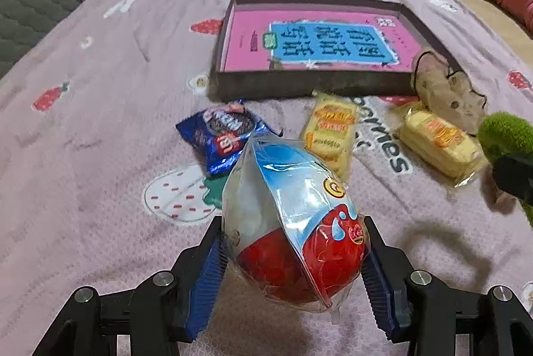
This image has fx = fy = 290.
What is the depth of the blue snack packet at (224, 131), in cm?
24.9
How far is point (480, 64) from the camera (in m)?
0.384
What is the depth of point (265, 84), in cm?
29.1
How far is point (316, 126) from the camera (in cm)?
23.6
